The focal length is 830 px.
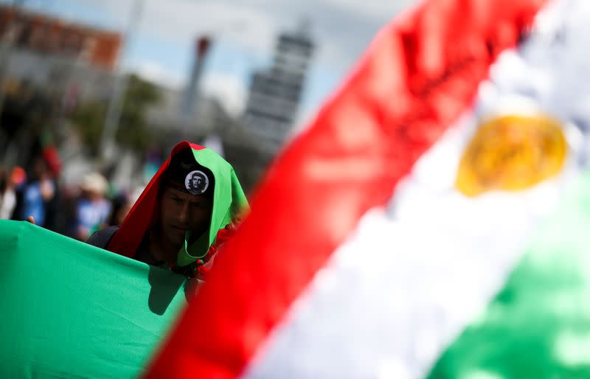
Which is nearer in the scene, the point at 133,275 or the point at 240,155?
the point at 133,275

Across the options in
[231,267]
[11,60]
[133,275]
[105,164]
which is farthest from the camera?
[11,60]

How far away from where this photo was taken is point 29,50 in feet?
219

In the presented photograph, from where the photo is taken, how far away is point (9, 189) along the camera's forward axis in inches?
430

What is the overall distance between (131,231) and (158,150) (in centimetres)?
3845

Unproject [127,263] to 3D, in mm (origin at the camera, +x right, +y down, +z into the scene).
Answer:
(-601, 267, 2982)

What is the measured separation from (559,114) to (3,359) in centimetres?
237

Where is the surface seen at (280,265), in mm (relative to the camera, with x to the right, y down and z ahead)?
(-16, 82, 896)

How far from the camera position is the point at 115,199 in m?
11.4

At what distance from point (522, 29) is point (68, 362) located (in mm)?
2206

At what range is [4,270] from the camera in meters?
2.99

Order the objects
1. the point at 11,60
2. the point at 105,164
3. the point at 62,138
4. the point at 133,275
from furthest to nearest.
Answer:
1. the point at 11,60
2. the point at 62,138
3. the point at 105,164
4. the point at 133,275

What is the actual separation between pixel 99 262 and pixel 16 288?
30 cm

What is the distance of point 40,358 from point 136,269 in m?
0.45

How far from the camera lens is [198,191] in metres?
2.94

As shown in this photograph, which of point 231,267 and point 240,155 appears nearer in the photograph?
point 231,267

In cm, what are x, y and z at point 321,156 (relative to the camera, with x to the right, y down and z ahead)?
(3, -4, 90)

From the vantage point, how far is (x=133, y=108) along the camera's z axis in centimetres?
6034

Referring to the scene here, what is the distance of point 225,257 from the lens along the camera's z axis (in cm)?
91

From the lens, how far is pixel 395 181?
942mm

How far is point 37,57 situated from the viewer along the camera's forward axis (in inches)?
2586

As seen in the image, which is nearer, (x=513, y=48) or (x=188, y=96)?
(x=513, y=48)

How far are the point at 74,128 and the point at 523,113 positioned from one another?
5913cm
